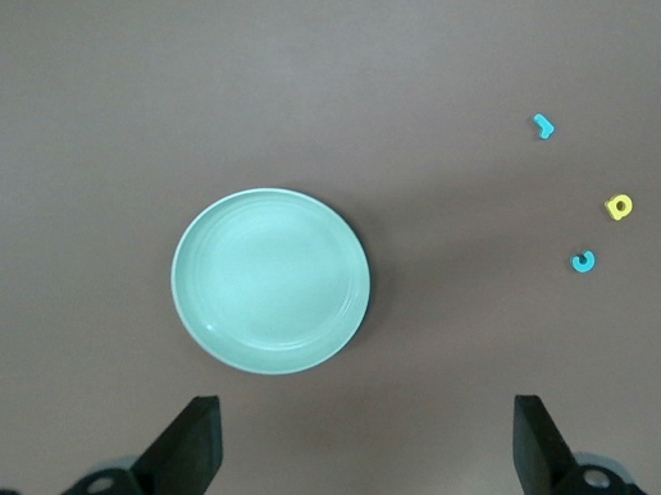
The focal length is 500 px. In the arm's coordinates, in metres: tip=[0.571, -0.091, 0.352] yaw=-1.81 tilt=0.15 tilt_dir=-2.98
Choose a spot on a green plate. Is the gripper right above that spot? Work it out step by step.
Green plate: at (269, 280)
Spot straight below the gripper: (368, 201)
Error right in the image ≈ -0.106 m
Error up in the image ≈ -0.079 m
Image right, in the arm's axes = (cos(yaw), sin(yaw)) = (cos(-1.81), sin(-1.81)) = (-0.237, -0.972)
Image up, in the arm's axes = (-sin(yaw), cos(yaw)) = (0.972, -0.237)
Move = error right × image right + error up × image up = -0.106 × (-0.237, -0.972) + (-0.079) × (0.972, -0.237) = (-0.052, 0.122) m
New position = tip + move = (0.571, -0.091) + (-0.052, 0.122) = (0.519, 0.031) m
Distance to move = √((-0.052)² + 0.122²) = 0.133 m
Lined up (within 0.02 m)? 0.133 ≥ 0.02, so no
